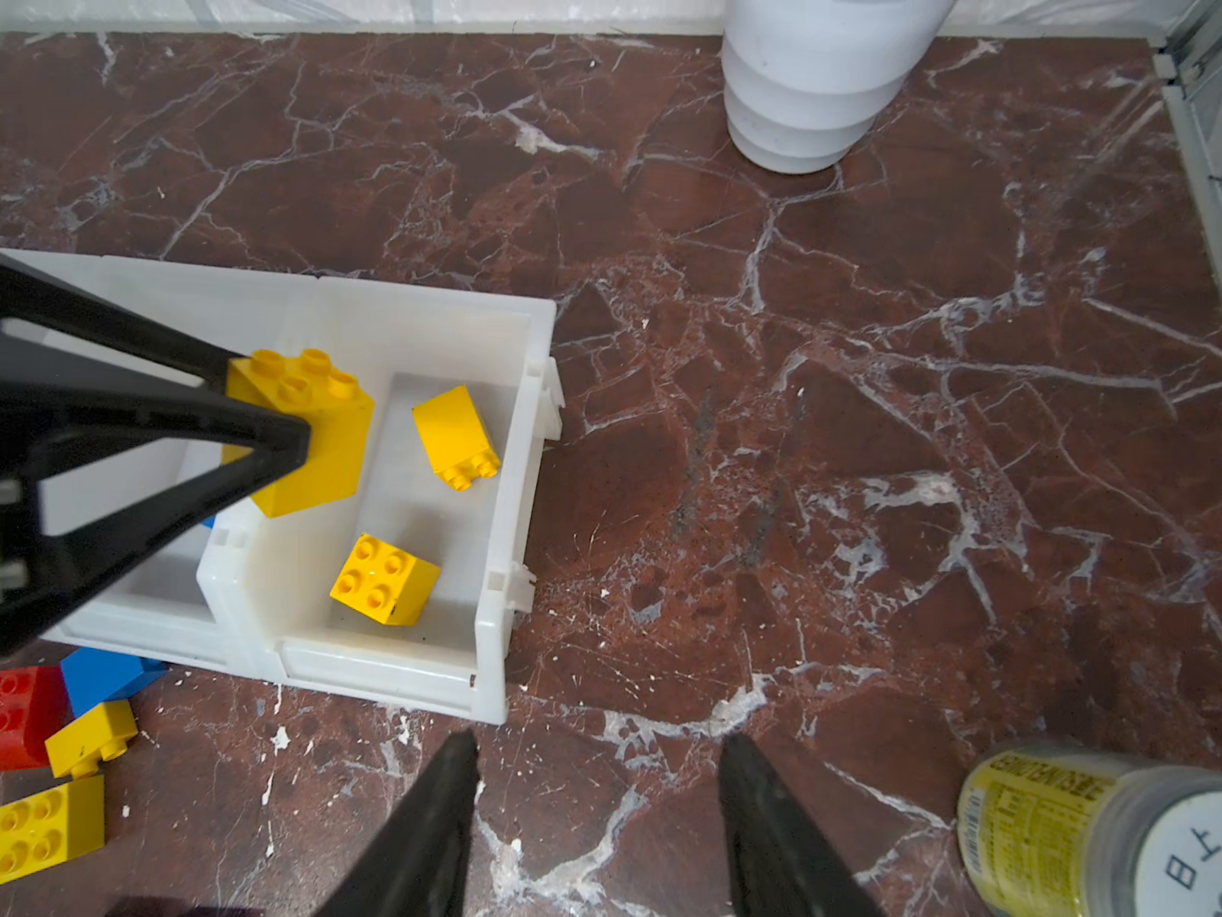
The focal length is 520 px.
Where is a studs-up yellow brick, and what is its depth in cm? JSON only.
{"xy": [46, 829], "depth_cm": 24.8}
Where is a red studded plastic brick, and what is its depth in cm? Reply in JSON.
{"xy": [21, 701], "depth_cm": 26.7}
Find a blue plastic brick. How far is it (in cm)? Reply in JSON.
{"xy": [102, 676], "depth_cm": 27.2}
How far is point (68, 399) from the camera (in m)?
0.10
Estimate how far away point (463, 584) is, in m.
0.29
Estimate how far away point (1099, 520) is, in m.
0.28
